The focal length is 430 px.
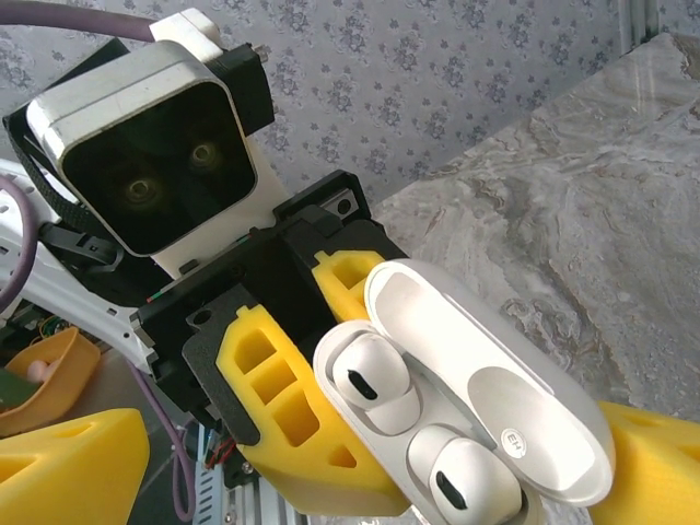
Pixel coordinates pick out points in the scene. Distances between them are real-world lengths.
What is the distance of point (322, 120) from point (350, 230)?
0.57 meters

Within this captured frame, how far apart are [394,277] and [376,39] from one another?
2.031ft

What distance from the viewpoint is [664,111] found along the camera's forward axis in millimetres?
532

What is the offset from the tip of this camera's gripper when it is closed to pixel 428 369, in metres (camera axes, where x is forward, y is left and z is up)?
(0.001, -0.016, 0.012)

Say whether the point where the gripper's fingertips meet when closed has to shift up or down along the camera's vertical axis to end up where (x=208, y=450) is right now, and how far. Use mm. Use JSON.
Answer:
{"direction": "down", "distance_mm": 181}

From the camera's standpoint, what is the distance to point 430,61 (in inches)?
25.81

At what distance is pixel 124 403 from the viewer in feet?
2.06

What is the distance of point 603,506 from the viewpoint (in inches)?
3.20

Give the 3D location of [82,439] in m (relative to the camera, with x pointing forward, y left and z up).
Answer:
(0.075, 0.048, -0.031)

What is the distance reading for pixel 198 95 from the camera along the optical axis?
102 millimetres

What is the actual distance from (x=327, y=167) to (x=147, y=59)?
2.053ft

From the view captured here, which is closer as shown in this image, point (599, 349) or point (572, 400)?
point (572, 400)

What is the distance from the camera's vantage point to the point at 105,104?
9.6 centimetres

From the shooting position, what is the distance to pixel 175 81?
0.324 ft

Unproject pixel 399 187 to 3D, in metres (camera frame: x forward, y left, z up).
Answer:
(0.775, -0.088, 0.137)

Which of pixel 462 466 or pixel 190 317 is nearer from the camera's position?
pixel 462 466

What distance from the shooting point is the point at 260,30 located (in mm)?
577

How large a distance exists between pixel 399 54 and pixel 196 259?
59.4 cm

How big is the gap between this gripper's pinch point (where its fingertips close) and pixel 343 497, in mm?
20

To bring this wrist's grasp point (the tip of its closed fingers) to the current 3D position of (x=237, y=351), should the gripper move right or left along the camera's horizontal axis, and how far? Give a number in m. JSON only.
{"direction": "left", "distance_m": 0.032}

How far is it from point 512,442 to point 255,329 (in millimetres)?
71

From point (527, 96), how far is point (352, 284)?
0.73 meters

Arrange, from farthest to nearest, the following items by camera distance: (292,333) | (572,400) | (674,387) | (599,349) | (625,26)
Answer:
(625,26) > (599,349) > (674,387) > (292,333) > (572,400)

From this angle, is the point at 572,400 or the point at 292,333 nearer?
the point at 572,400

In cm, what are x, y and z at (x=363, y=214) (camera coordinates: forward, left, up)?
(17.3, -0.5, 1.9)

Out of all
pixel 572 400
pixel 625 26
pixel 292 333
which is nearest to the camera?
pixel 572 400

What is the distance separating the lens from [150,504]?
1.684ft
